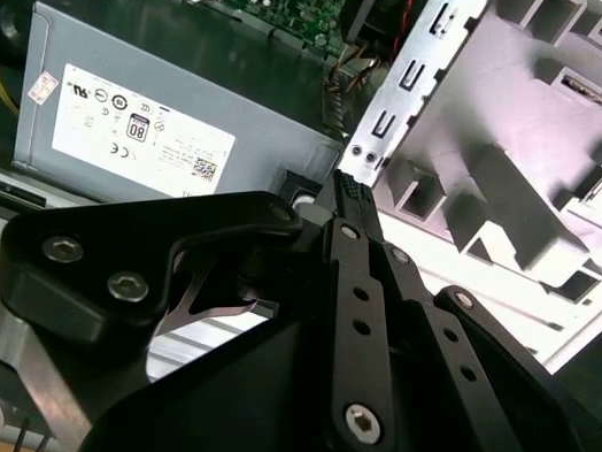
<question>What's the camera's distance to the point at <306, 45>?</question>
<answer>327 millimeters</answer>
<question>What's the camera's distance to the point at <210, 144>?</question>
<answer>210 millimeters</answer>
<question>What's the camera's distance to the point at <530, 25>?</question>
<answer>307 millimeters</answer>
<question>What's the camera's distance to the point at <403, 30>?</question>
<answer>175 millimeters</answer>
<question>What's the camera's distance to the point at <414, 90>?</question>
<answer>178 millimeters</answer>
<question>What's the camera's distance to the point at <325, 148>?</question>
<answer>208 millimeters</answer>
